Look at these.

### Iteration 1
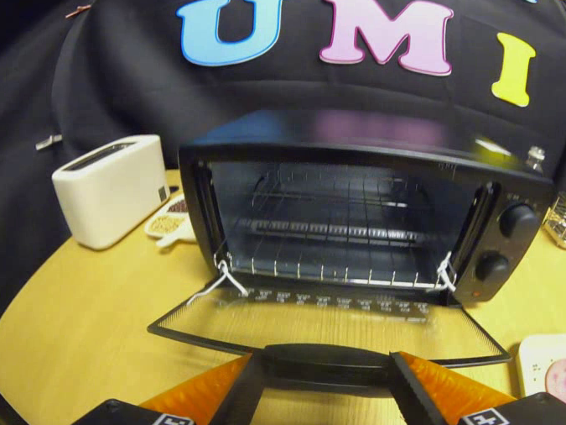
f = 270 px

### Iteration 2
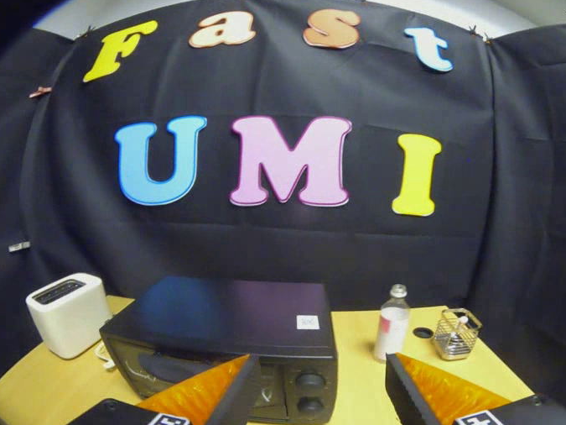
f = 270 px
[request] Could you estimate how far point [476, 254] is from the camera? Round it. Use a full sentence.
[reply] The camera is separated from point [476, 254] by 0.91 m.
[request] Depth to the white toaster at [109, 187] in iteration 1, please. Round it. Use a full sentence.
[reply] The distance from the camera to the white toaster at [109, 187] in iteration 1 comes out to 0.36 m.
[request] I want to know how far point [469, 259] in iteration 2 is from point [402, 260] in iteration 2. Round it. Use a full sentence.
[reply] The distance separating point [469, 259] in iteration 2 and point [402, 260] in iteration 2 is roughly 0.33 m.
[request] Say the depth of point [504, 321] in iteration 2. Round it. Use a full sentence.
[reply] The estimated depth of point [504, 321] in iteration 2 from the camera is 0.74 m.
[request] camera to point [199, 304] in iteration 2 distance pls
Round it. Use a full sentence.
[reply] The picture puts point [199, 304] in iteration 2 at a depth of 0.38 m.
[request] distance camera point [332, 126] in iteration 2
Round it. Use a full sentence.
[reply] Point [332, 126] in iteration 2 has a depth from the camera of 0.85 m.
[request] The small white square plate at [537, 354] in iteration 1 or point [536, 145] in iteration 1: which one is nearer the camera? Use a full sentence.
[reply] Of point [536, 145] in iteration 1 and the small white square plate at [537, 354] in iteration 1, the one nearer the lens is the small white square plate at [537, 354] in iteration 1.
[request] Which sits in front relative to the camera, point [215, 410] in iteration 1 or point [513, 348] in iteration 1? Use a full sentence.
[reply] Between point [513, 348] in iteration 1 and point [215, 410] in iteration 1, the nearer to the camera turns out to be point [215, 410] in iteration 1.
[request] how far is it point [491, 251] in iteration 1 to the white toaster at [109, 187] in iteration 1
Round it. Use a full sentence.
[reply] A straight line from point [491, 251] in iteration 1 to the white toaster at [109, 187] in iteration 1 would be 0.50 m long.
